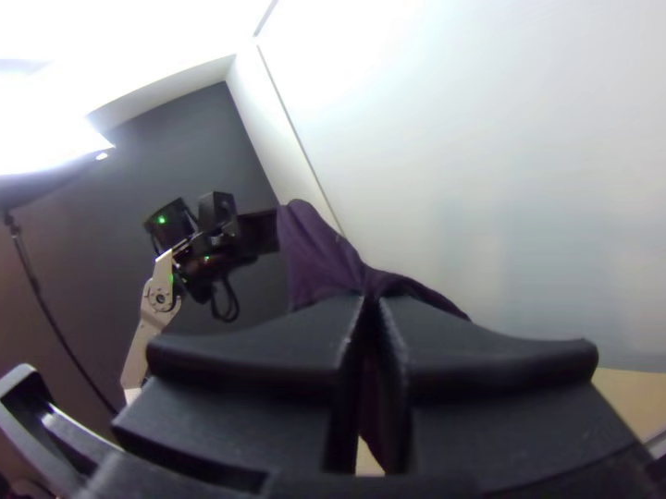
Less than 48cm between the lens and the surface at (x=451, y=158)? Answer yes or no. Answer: No
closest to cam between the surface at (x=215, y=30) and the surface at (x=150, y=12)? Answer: surface at (x=150, y=12)
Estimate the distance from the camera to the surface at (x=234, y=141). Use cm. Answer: 167.6
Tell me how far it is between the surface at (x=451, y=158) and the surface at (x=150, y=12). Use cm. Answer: 123.6
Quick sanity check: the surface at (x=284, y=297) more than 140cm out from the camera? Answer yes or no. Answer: Yes
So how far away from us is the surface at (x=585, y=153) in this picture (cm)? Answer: 41.0
